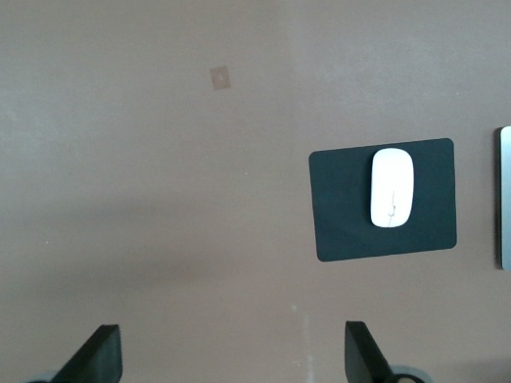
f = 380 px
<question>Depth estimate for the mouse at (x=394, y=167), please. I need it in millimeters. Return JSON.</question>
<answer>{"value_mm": 524}</answer>
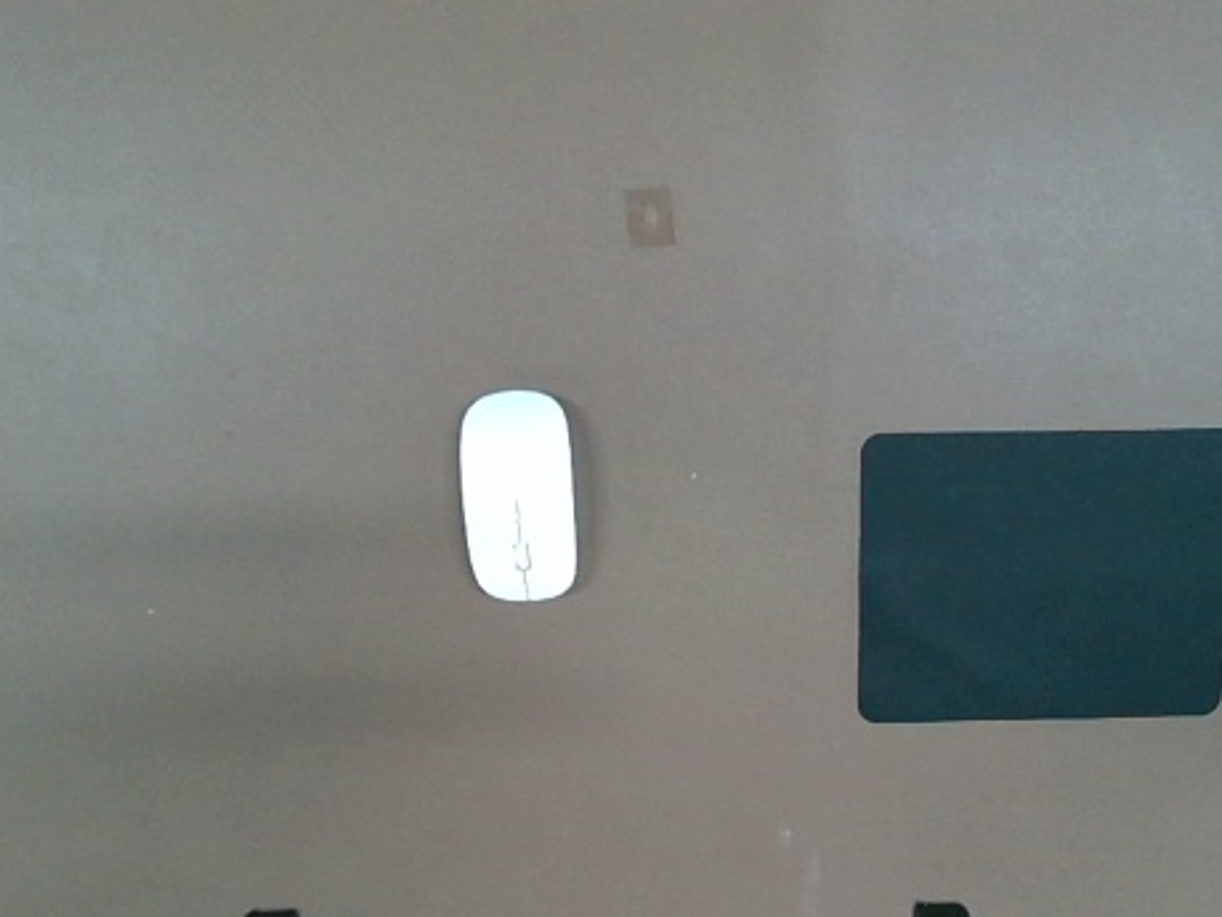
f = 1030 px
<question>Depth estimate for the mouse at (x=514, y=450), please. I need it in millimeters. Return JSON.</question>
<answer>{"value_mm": 539}</answer>
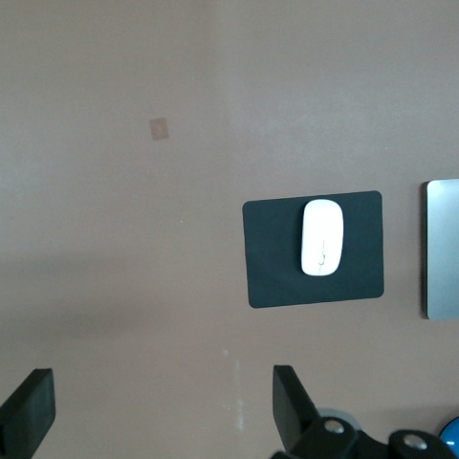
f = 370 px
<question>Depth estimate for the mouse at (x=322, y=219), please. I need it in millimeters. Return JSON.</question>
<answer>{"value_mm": 531}</answer>
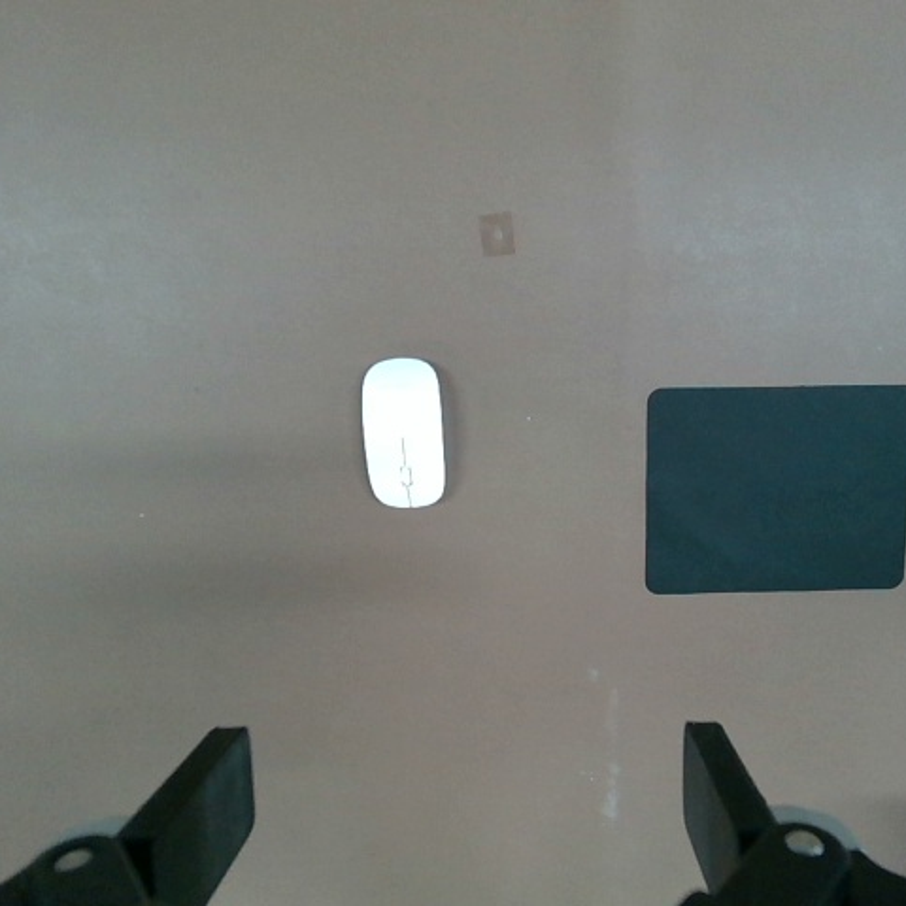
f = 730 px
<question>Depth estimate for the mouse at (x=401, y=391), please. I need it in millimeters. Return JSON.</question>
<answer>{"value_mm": 538}</answer>
